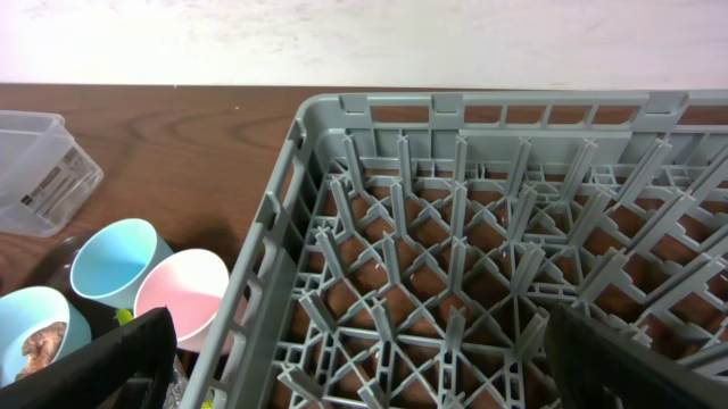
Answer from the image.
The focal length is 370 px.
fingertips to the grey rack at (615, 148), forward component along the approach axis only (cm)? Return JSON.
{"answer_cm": 28.0}
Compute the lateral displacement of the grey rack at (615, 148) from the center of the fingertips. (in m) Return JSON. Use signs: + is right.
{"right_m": 0.249}
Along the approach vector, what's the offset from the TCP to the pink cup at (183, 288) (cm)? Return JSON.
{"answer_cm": 17.9}
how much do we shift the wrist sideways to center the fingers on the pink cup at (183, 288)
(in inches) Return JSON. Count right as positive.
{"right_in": -5.9}
